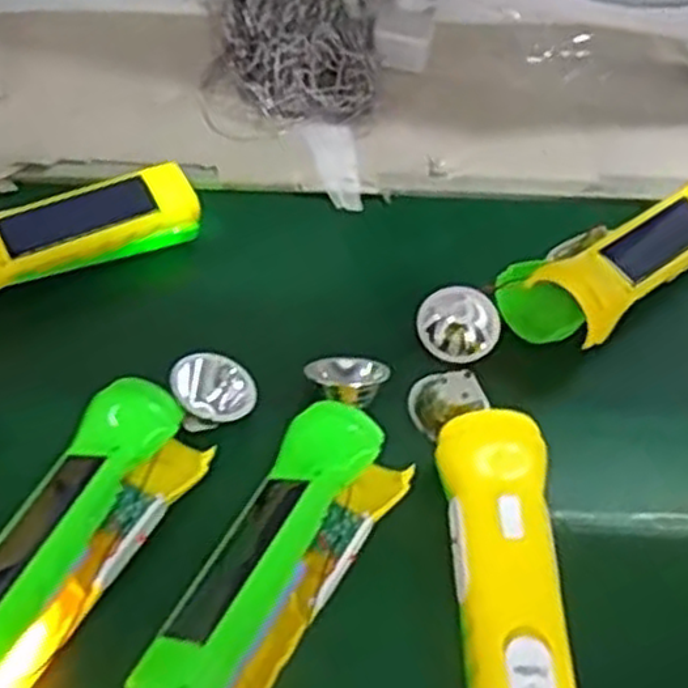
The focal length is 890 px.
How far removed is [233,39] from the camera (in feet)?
2.097

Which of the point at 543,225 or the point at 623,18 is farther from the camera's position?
the point at 623,18

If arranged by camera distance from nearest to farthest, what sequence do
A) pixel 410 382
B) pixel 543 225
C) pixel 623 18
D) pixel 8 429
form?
1. pixel 8 429
2. pixel 410 382
3. pixel 543 225
4. pixel 623 18

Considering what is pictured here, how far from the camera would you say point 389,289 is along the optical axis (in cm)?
53.8

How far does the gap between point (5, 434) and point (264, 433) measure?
0.446 ft

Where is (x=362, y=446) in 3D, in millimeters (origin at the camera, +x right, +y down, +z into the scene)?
(9, 50, 441)

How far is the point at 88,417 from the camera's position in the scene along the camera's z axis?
436 mm

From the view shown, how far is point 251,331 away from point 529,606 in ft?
0.727

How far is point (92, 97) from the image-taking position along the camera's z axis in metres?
0.603

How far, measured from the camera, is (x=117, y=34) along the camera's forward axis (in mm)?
649

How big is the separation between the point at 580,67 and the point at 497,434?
1.220 feet

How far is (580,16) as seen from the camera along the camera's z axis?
2.209 ft

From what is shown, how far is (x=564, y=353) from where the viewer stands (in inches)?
20.45

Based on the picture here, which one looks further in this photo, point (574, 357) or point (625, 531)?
point (574, 357)

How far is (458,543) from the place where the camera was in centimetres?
42.2

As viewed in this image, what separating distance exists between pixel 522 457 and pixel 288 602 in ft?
0.420

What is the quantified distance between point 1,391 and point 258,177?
219 mm

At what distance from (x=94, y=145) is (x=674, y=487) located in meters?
0.404

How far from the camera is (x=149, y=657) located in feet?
1.211

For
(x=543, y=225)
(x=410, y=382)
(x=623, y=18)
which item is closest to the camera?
(x=410, y=382)

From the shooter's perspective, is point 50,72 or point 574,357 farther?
point 50,72

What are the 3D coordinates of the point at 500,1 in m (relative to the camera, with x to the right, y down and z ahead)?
(0.117, -0.259, 0.676)

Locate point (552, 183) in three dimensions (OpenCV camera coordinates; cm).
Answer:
(14.1, -10.9, 61.6)
